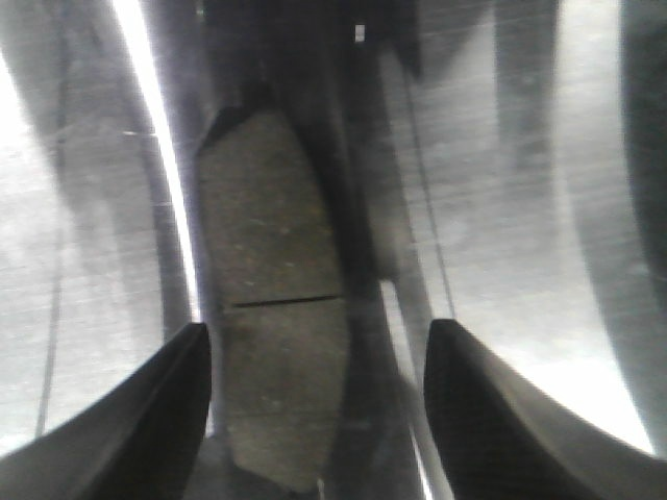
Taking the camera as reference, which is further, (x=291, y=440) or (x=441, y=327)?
(x=291, y=440)

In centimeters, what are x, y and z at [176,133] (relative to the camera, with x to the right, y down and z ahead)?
(-3.9, -2.6, 14.2)

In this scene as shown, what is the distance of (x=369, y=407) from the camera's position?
0.16 m

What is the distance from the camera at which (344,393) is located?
154 millimetres

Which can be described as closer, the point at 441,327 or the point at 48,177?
the point at 441,327

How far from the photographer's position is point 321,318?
145 mm

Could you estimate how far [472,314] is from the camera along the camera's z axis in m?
0.15

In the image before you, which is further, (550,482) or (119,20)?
(119,20)

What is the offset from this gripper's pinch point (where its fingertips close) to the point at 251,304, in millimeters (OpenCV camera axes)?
(-19, -9, 22)

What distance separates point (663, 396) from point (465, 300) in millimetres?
73

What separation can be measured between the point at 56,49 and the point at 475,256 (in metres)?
0.13

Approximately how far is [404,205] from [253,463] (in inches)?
3.51

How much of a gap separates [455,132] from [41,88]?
114 mm

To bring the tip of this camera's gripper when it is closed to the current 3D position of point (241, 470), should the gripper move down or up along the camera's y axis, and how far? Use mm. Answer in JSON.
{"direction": "down", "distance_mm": 44}

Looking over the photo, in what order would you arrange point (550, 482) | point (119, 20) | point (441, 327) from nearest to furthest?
point (550, 482) < point (441, 327) < point (119, 20)

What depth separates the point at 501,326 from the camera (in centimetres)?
15.6

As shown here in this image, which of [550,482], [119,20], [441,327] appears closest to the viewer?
[550,482]

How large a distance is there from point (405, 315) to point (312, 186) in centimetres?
4.7

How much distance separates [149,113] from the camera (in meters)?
0.14

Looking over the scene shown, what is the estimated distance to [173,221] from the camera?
0.477ft

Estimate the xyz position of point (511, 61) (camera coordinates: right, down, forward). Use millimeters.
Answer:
(53, -47, 145)

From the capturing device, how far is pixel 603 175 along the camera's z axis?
0.15m

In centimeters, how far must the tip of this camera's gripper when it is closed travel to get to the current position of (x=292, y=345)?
2.7

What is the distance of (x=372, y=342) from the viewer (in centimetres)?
15.4

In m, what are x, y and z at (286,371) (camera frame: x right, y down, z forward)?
(-0.010, 0.041, 0.148)

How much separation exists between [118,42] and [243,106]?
0.04 m

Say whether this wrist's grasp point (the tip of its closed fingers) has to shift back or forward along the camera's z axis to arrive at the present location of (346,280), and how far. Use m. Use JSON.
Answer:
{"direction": "forward", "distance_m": 0.029}
